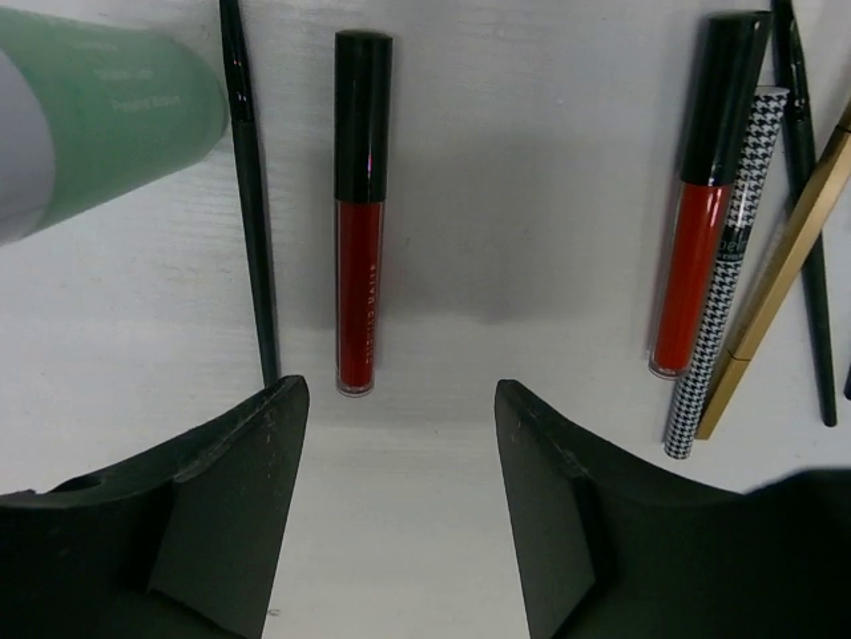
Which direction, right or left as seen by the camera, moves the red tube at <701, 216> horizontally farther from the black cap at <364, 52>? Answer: right
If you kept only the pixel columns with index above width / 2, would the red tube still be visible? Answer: yes
